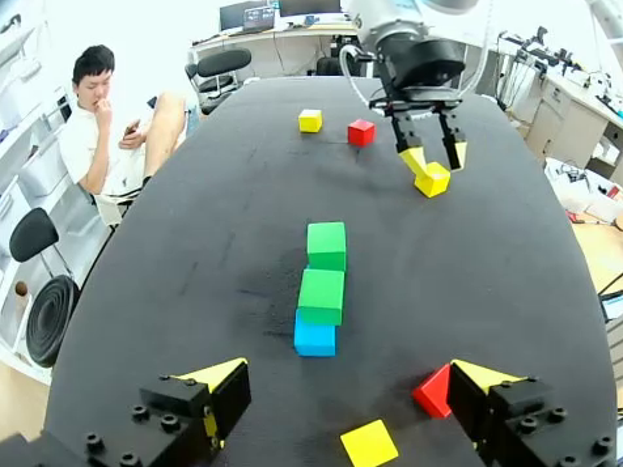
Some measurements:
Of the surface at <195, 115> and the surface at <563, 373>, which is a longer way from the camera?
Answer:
surface at <195, 115>
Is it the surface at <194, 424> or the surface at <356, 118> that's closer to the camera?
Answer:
surface at <194, 424>
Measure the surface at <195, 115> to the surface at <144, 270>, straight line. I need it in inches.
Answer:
56.0
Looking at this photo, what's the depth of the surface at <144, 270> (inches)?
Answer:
11.5
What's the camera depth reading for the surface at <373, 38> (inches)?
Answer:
11.2
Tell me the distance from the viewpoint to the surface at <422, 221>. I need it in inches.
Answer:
11.8
